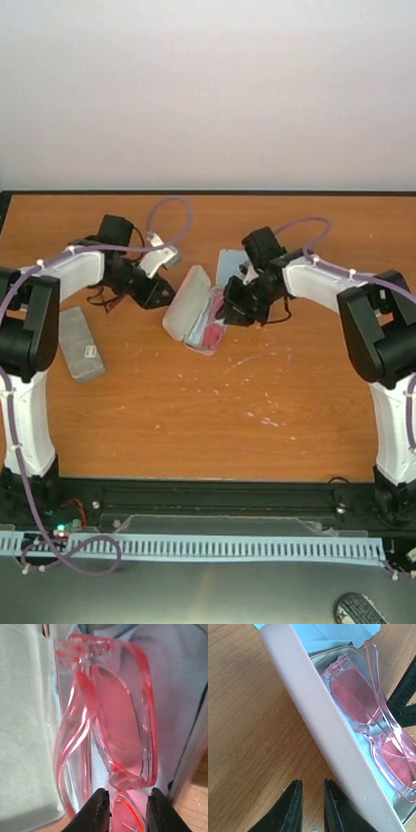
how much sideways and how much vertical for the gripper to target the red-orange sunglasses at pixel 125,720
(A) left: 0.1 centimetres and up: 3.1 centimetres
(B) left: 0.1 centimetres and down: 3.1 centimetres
A
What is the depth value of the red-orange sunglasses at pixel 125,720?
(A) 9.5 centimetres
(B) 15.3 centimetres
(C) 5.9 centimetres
A
